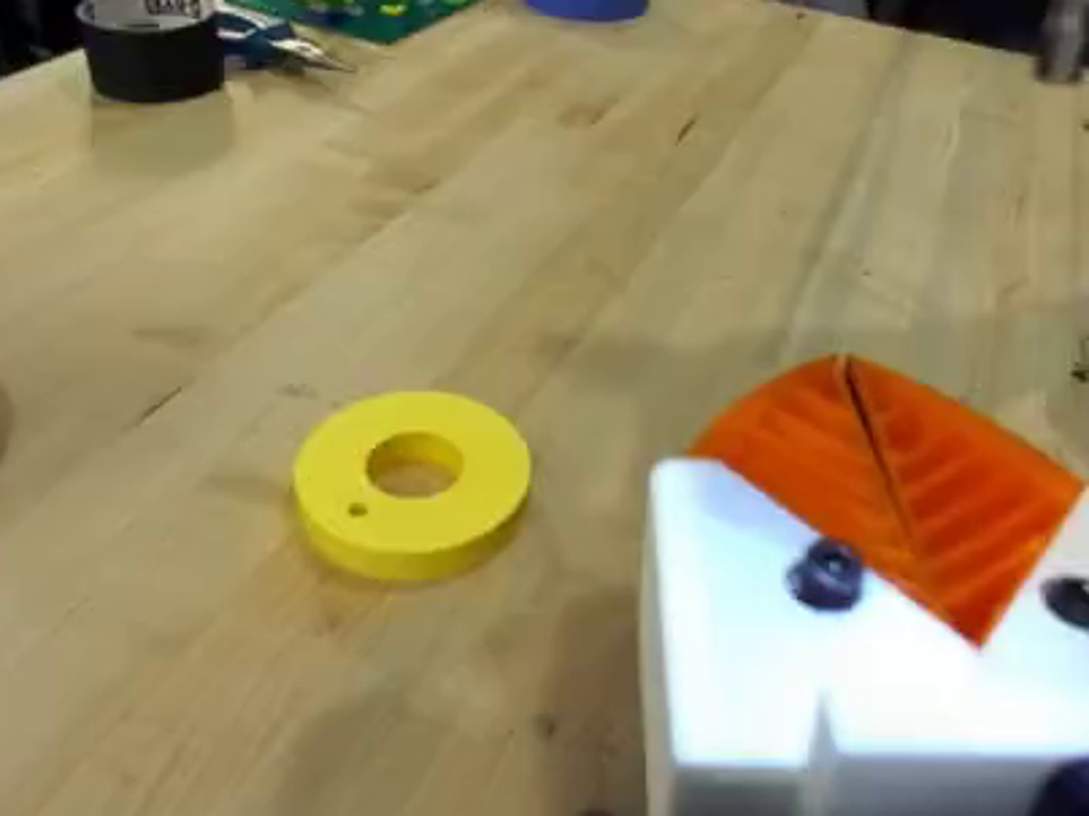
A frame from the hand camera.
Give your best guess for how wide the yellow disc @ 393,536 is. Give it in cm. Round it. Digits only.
9
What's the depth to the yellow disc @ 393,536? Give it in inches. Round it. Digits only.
14
